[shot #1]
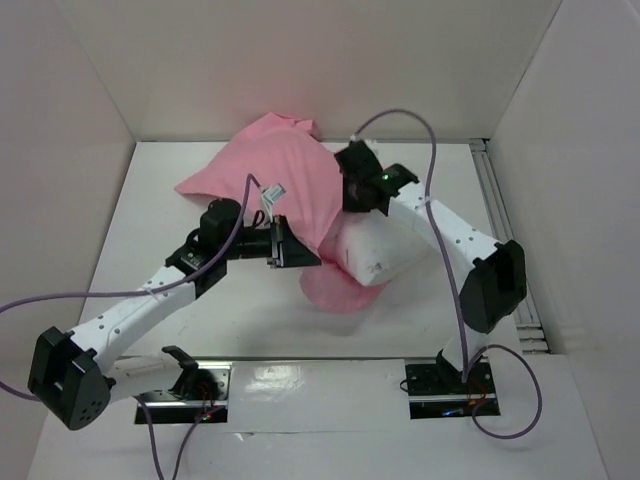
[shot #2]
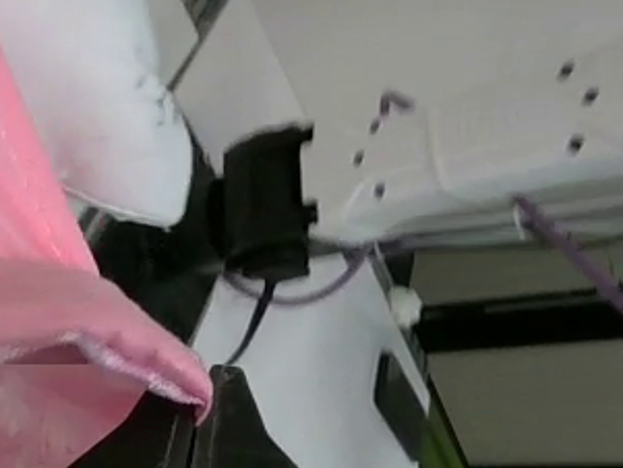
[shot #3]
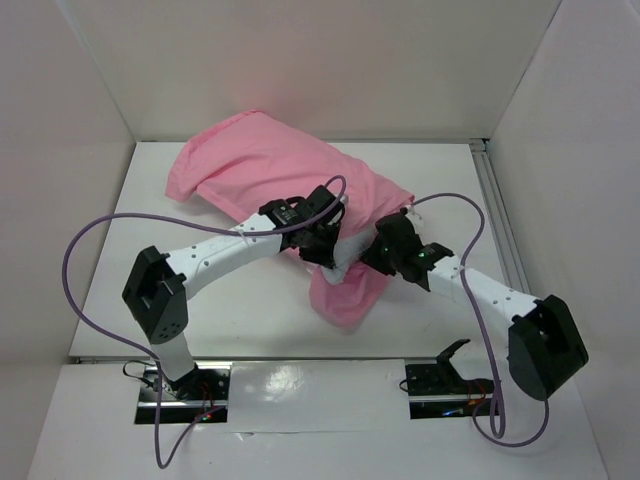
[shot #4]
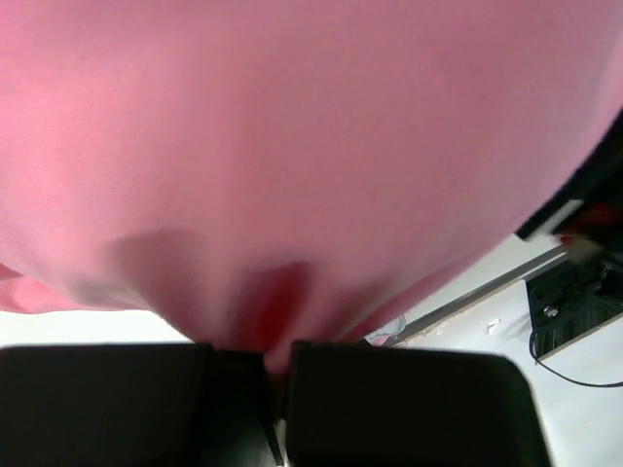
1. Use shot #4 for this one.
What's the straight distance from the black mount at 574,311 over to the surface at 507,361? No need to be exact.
~44 centimetres
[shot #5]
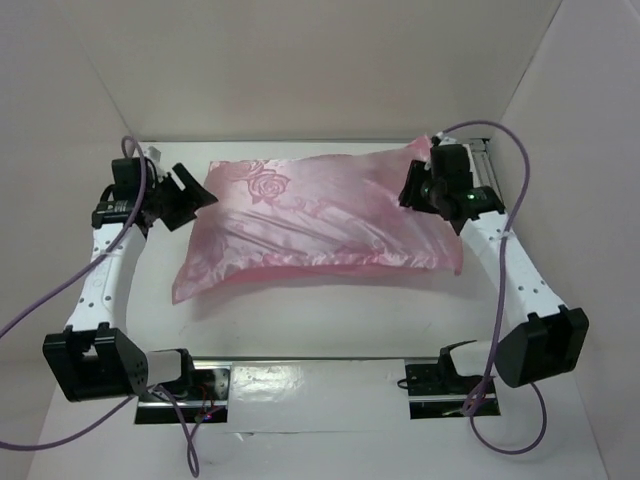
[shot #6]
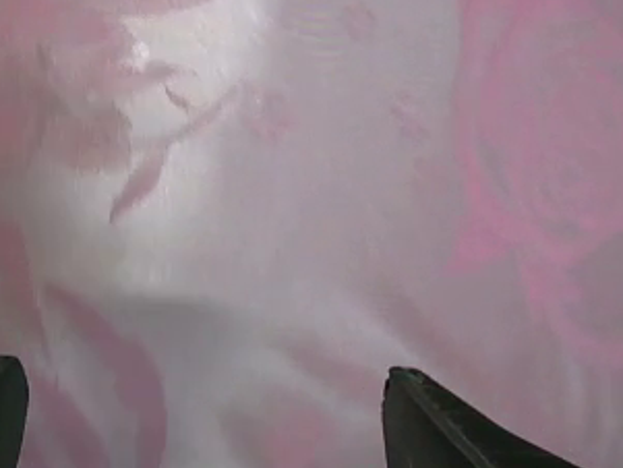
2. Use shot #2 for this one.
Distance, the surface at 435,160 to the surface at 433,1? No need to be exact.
I'd say 33 centimetres.
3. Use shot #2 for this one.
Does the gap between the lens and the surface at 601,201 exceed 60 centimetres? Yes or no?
no
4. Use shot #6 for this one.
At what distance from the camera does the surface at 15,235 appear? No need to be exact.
Roughly 27 centimetres.
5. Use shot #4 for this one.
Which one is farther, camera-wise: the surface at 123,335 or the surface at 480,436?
The more distant is the surface at 123,335.
